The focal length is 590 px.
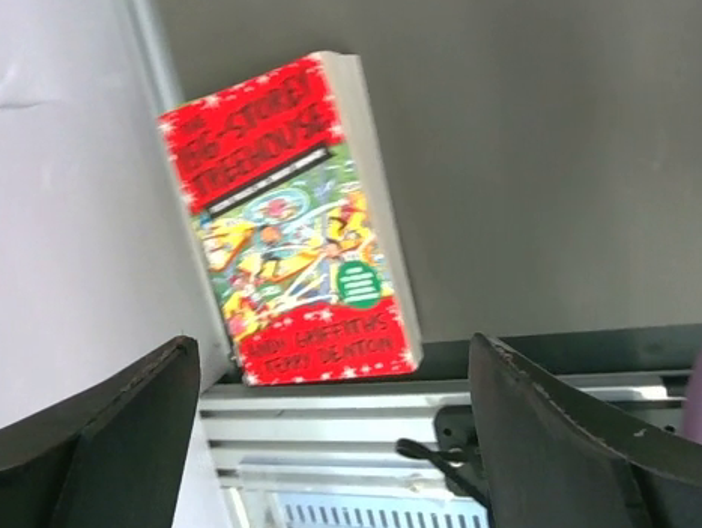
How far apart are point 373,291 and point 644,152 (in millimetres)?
173

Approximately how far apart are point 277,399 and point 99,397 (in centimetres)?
39.1

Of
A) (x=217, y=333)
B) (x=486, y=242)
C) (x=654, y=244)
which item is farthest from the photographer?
(x=217, y=333)

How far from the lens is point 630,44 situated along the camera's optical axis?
323 mm

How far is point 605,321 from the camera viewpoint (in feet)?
1.22

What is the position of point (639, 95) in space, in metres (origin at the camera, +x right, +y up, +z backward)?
(0.159, 0.093, -0.329)

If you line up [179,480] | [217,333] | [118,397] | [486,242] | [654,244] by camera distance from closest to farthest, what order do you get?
1. [118,397]
2. [179,480]
3. [654,244]
4. [486,242]
5. [217,333]

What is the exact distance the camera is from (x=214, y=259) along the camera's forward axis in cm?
40.2

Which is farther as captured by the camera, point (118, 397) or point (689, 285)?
point (689, 285)

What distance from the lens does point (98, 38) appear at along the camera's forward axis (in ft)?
1.48

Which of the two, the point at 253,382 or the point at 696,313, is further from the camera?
the point at 253,382

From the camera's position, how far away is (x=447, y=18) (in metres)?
0.35

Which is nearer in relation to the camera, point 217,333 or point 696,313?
point 696,313

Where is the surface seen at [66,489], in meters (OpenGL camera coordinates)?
(-0.038, -0.030, -0.076)

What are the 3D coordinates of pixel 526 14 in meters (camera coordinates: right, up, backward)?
(0.099, 0.141, -0.336)

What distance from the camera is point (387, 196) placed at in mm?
390

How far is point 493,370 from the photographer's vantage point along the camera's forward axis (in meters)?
0.12

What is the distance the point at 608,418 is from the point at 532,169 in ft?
0.95

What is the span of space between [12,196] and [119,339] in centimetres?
13.0

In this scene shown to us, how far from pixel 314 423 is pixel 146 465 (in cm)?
37.6

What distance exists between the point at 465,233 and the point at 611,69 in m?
0.12

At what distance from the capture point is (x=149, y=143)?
49.0cm

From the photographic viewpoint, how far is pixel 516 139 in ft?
1.17
